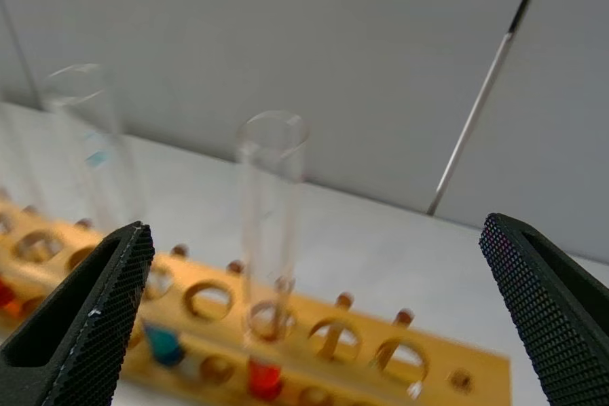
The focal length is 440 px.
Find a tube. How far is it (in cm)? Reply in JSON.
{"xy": [76, 96], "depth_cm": 12.1}
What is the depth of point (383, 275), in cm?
33.3
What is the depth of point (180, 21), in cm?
33.4
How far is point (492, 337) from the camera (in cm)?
30.5
